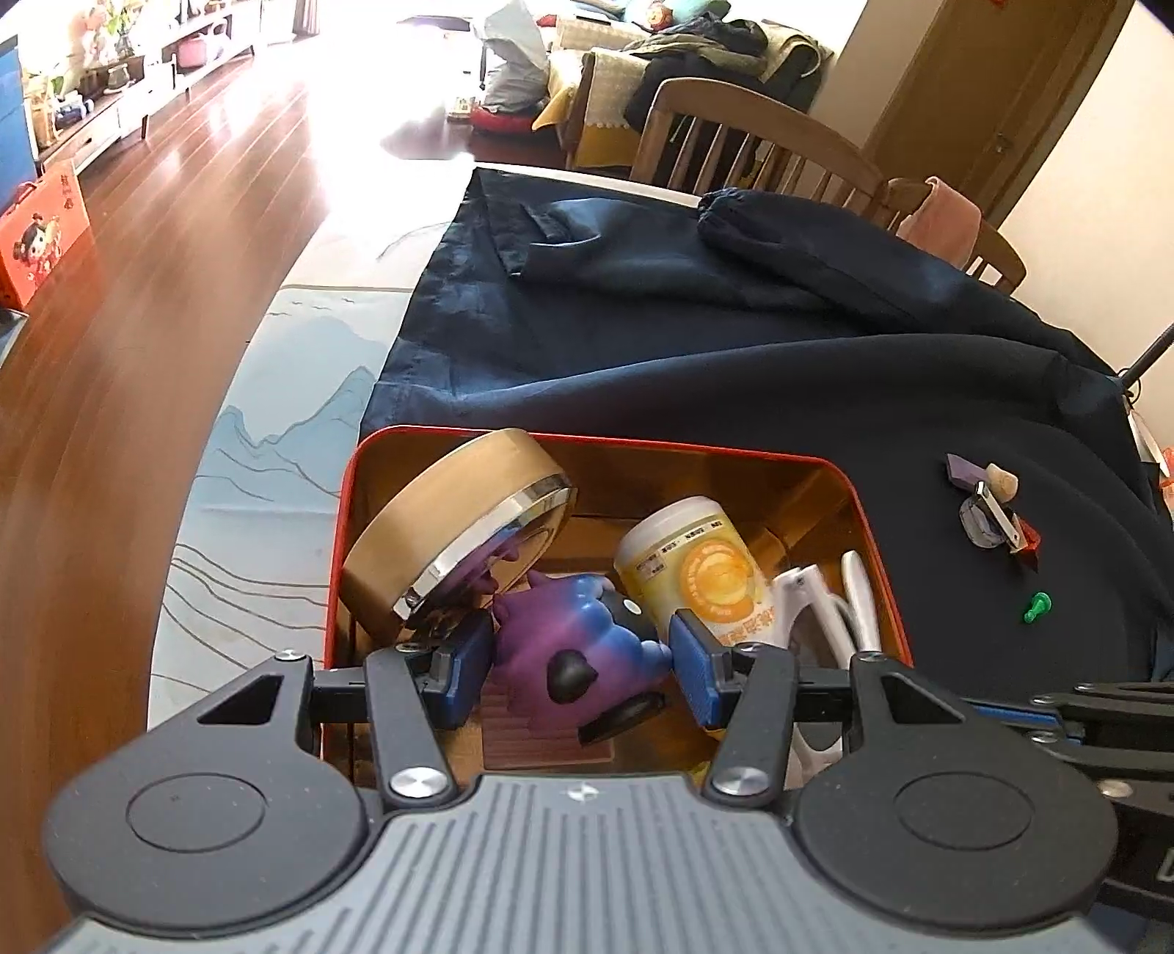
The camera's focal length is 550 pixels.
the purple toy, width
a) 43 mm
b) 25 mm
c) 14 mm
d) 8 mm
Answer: a) 43 mm
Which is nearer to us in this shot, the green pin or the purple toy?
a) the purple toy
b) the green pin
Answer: a) the purple toy
